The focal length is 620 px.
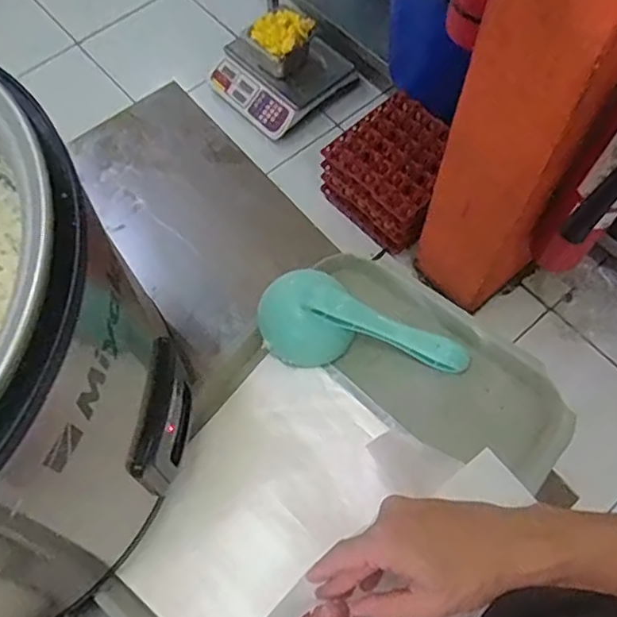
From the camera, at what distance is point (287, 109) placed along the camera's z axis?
1.792 metres

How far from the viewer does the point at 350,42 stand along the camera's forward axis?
183.1cm

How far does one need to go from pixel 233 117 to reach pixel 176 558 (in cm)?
153.9

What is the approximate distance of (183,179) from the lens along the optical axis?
2.385 ft

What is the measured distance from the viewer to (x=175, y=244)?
2.272 feet

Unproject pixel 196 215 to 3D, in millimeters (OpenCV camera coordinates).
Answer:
(-127, -106, 707)

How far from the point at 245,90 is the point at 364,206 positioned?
569 mm

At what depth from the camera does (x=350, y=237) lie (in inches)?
67.02

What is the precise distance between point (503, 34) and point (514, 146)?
0.739 ft

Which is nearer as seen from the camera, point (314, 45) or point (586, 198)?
point (586, 198)

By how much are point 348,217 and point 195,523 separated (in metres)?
1.244

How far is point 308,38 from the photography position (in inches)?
68.89

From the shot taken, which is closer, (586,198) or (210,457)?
(210,457)

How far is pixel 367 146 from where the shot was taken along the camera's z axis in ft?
5.108

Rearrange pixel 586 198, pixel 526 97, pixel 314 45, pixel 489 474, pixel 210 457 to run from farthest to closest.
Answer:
1. pixel 314 45
2. pixel 586 198
3. pixel 526 97
4. pixel 210 457
5. pixel 489 474

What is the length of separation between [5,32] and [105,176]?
1713 millimetres

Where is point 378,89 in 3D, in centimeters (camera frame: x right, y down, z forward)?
(20.9, -65.5, 186.1)

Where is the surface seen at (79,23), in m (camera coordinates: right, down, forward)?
(-0.809, -1.005, 2.194)

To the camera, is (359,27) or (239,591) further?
(359,27)

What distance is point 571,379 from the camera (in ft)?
5.052

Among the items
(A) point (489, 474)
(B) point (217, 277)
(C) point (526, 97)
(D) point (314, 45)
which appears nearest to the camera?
(A) point (489, 474)

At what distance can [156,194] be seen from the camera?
72.1cm

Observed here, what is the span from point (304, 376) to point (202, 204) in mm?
242
